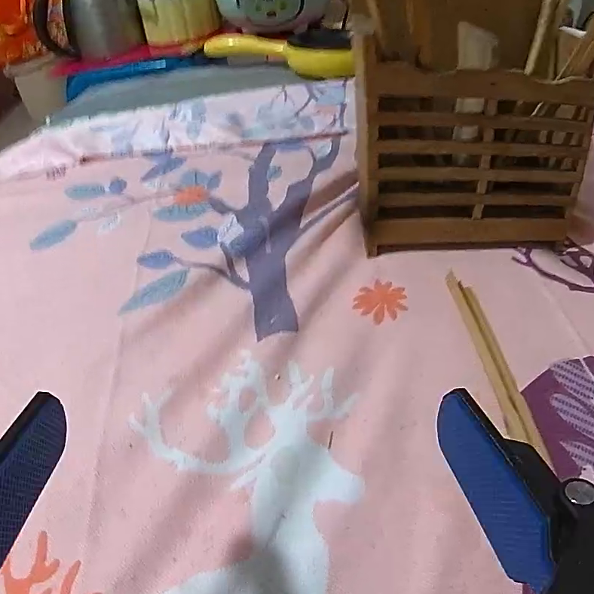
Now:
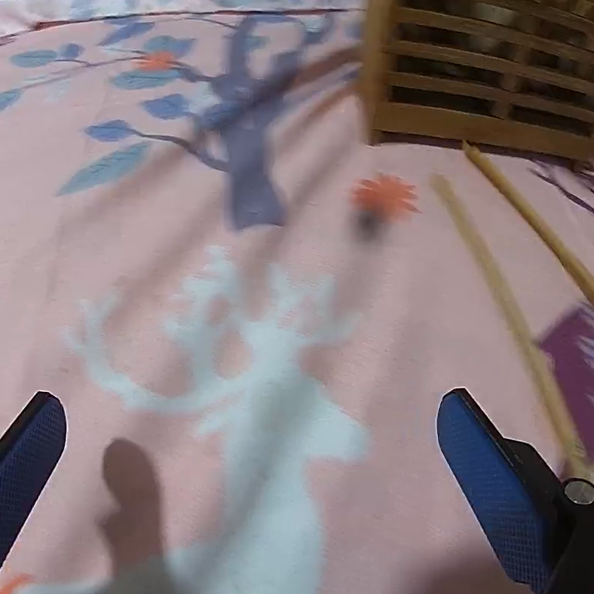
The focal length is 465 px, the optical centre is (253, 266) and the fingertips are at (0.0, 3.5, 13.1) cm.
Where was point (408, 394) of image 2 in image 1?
[396, 451]
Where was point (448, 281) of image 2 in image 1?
[431, 363]
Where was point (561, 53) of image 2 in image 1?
[523, 153]
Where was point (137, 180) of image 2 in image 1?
[181, 301]
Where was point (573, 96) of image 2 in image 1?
[541, 186]
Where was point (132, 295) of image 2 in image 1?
[181, 390]
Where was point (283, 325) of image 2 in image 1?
[296, 406]
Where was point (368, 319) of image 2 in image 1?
[364, 398]
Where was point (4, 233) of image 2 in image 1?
[75, 343]
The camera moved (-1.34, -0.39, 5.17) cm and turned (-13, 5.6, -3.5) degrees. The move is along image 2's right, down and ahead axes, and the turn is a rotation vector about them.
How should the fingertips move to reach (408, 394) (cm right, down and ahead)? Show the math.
Match in image 1: (396, 451)
Lens distortion: significant, but it mostly cancels in the depth
Corrected for the turn = (396, 451) rotated by (13, -5.6, 3.5) degrees = (333, 341)
Disparity in x = 333 - 408 = -75 px
Pixels from centre = 333 - 253 = 80 px
Depth = (focal length * move right - pixels from centre * move ahead) / disparity = (465 * (-1.34) - 80 * 5.17) / (-75) = (-623.1 - 413.6) / (-75) = -1036.7 / (-75) = 13.8 cm
Right of the camera: about 5.0 cm
Down from the camera: about 4.1 cm
Offset = (right, down, depth) - fingertips = (5.0, 4.1, 13.8) - (0.0, 3.5, 13.1) = (5.0, 0.6, 0.7) cm
Would closing now pinch that exact spot? no
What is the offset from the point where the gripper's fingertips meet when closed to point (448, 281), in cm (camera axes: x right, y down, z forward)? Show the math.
Match in image 1: (431, 363)
Lens distortion: significant, but it mostly cancels in the depth
Corrected for the turn = (431, 363) rotated by (13, -5.6, 3.5) degrees = (374, 264)
Disparity in x = 374 - 448 = -74 px
Pixels from centre = 374 - 253 = 121 px
Depth = (focal length * move right - pixels from centre * move ahead) / disparity = (465 * (-1.34) - 121 * 5.17) / (-74) = (-623.1 - 625.57) / (-74) = -1248.67 / (-74) = 16.9 cm
Right of the camera: about 7.6 cm
Down from the camera: about 0.6 cm
Offset = (right, down, depth) - fingertips = (7.6, 0.6, 16.9) - (0.0, 3.5, 13.1) = (7.6, -2.9, 3.8) cm
Would closing now pinch that exact spot? no
